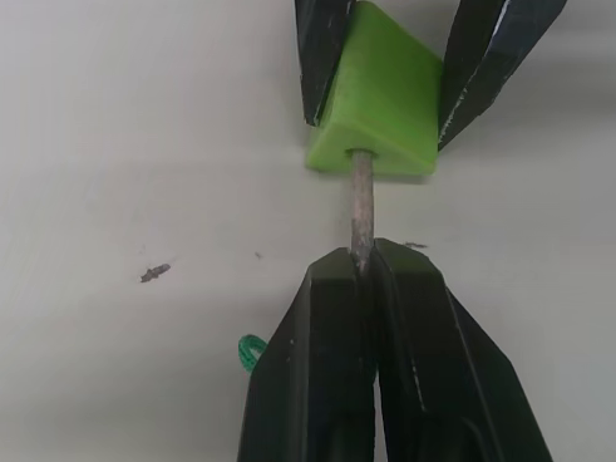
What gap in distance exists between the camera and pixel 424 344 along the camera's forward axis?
6.5 cm

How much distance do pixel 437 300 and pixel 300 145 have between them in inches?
2.68

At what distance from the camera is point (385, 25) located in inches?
4.26

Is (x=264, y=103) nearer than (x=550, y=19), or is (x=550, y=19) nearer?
(x=550, y=19)

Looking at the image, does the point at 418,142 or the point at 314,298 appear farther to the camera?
the point at 418,142

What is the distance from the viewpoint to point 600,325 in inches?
4.22

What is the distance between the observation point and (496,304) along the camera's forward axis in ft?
0.361

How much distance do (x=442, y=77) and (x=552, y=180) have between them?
37 mm

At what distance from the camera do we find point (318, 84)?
0.107 metres

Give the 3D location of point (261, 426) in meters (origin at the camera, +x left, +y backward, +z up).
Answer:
(0.006, -0.061, -0.024)

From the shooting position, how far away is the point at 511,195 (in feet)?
0.388

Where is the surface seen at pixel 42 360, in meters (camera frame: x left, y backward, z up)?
(0.061, -0.114, -0.030)

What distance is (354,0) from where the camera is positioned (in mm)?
99

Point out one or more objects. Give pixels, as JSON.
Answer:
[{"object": "green lace", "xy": [250, 350]}]

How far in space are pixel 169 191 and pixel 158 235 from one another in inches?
0.47

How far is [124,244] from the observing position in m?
0.123

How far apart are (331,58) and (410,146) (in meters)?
0.026
